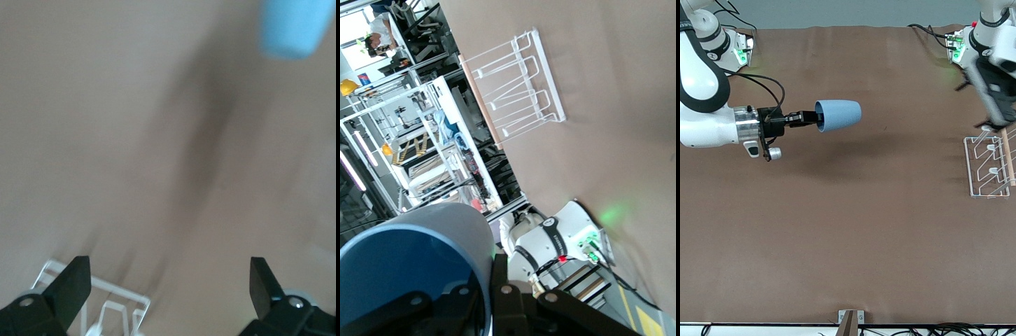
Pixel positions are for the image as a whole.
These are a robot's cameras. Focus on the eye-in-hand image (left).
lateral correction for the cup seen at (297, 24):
Right.
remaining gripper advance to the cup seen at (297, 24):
154 mm.
